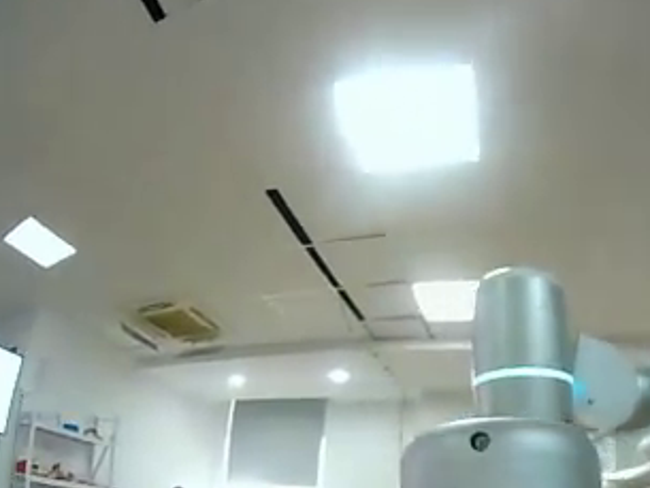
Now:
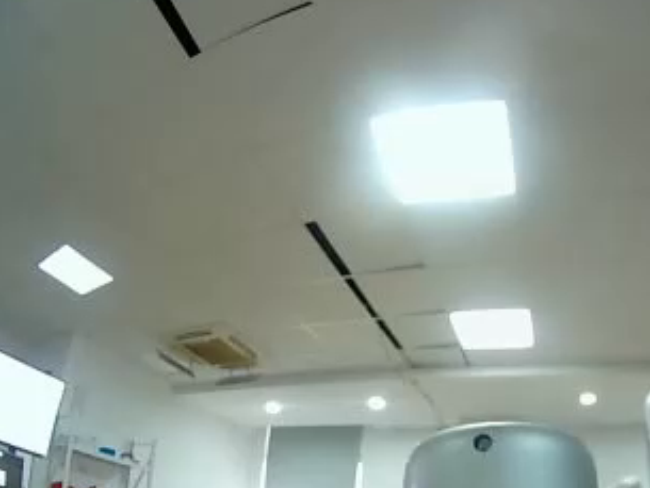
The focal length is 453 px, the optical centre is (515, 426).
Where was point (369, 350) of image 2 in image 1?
[332, 322]
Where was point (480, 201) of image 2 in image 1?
[445, 169]
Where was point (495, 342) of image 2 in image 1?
[459, 313]
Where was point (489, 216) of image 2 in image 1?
[454, 184]
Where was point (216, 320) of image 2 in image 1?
[178, 292]
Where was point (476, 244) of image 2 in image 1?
[440, 213]
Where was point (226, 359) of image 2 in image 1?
[189, 331]
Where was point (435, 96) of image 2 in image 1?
[401, 61]
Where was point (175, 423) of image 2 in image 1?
[139, 397]
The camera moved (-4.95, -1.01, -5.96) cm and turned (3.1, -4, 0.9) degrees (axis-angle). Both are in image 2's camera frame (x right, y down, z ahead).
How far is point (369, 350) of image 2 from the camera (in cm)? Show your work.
Match in image 1: (332, 322)
Lens distortion: too large to triangulate
Estimated depth ≈ 392.2 cm
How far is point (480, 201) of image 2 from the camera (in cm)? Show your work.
Match in image 1: (445, 169)
Lens distortion: too large to triangulate
Estimated depth ≈ 218.7 cm
